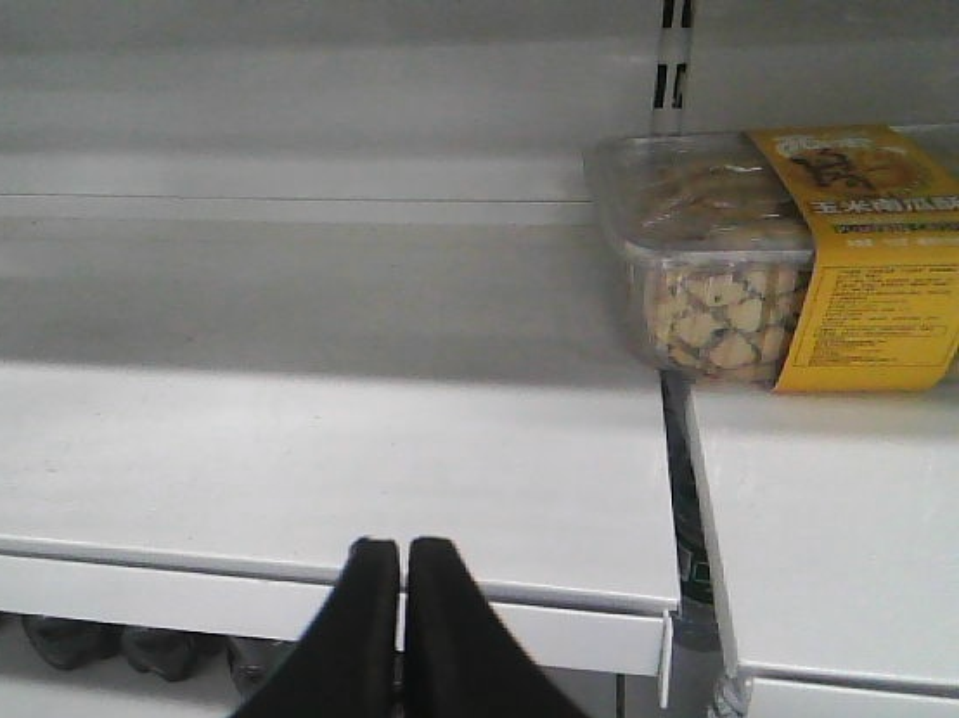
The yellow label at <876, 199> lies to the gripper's right.
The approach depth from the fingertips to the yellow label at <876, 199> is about 11 in.
